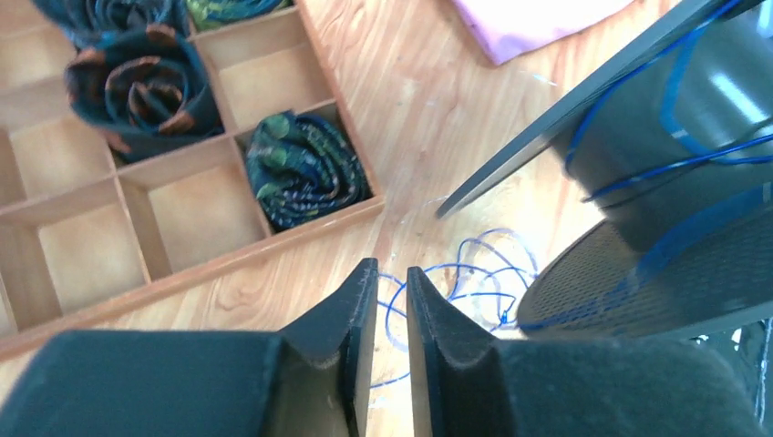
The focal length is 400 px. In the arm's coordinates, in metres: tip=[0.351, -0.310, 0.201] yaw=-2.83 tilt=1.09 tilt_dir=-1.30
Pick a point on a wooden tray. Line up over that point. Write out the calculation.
Wooden tray: pixel (89, 269)
Where the gripper would land: (375, 291)
Gap right in the picture: about -0.223 m
Gap up in the picture: about 0.011 m
Picture right, in the arm's axes = (cos(yaw), sin(yaw)) = (cos(-2.83), sin(-2.83)) = (-0.952, -0.307)
Picture up, in the arm's axes = (-sin(yaw), cos(yaw)) = (0.307, -0.952)
Move = gap right * picture right + gap up * picture up = -0.223 * (-0.952, -0.307) + 0.011 * (0.307, -0.952) = (0.216, 0.058) m
Target = tip + move = (0.351, -0.310) + (0.216, 0.058) = (0.567, -0.252) m
Distance to move = sqrt(0.216^2 + 0.058^2) = 0.224 m
Lined up to begin with (within 0.02 m)? 0.224 >= 0.02, so no
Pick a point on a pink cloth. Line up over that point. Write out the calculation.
Pink cloth: pixel (513, 26)
Where the gripper would land: (375, 291)
Gap right in the picture: about 0.118 m
Gap up in the picture: about 0.242 m
Picture right, in the arm's axes = (cos(yaw), sin(yaw)) = (cos(-2.83), sin(-2.83)) = (-0.952, -0.307)
Picture up, in the arm's axes = (-sin(yaw), cos(yaw)) = (0.307, -0.952)
Move = gap right * picture right + gap up * picture up = 0.118 * (-0.952, -0.307) + 0.242 * (0.307, -0.952) = (-0.038, -0.267) m
Target = tip + move = (0.351, -0.310) + (-0.038, -0.267) = (0.313, -0.577) m
Distance to move = sqrt((-0.038)^2 + (-0.267)^2) = 0.270 m
Lined up to begin with (within 0.02 m)? 0.270 >= 0.02, so no
